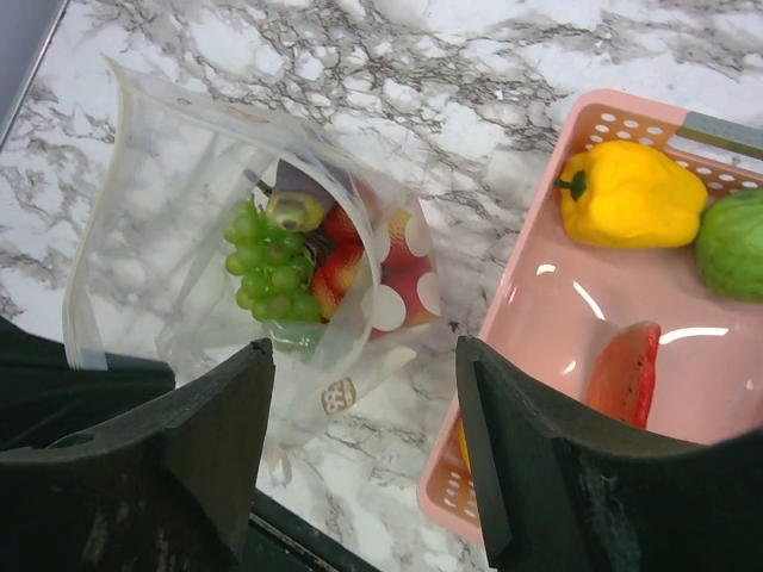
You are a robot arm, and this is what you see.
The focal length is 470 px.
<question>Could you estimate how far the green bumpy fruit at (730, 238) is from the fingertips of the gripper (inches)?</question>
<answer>10.5 in</answer>
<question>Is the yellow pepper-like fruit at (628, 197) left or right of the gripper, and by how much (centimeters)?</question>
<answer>Right by 16.3 cm</answer>
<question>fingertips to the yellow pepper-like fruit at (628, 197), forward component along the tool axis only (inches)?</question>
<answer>6.1 in</answer>
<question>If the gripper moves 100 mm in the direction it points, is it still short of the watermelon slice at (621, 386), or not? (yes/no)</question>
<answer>No</answer>
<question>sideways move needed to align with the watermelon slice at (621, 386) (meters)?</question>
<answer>Right by 0.163 m</answer>
